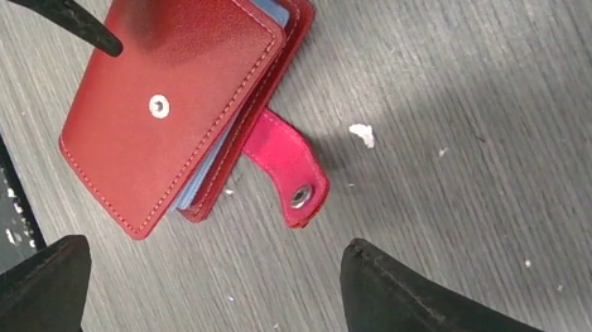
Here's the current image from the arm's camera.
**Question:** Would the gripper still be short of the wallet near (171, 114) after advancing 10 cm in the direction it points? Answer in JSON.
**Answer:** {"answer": false}

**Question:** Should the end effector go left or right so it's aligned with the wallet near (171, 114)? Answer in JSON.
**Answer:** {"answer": "left"}

